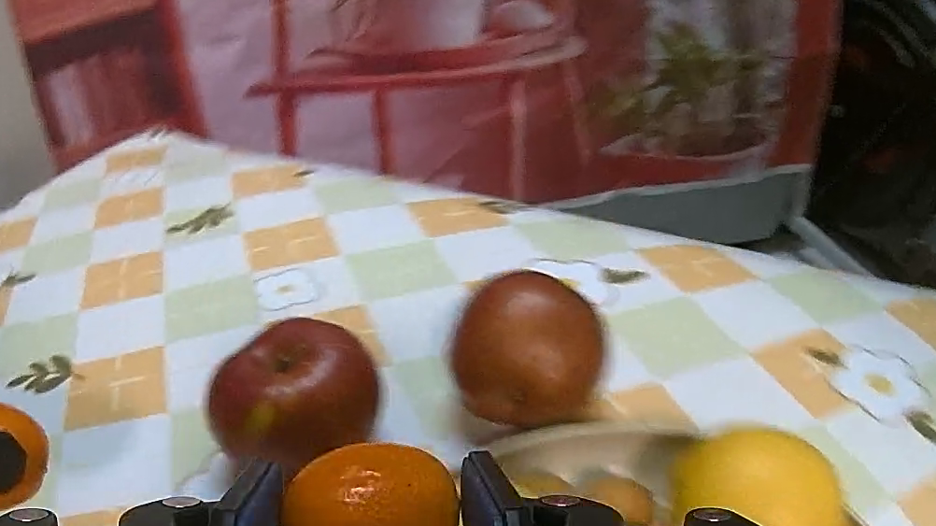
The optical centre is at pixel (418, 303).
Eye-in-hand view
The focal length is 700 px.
Input: Give the position of the red apple in the camera frame (x right, y down, z forward), in m.
Output: (-0.025, 0.030, 0.243)
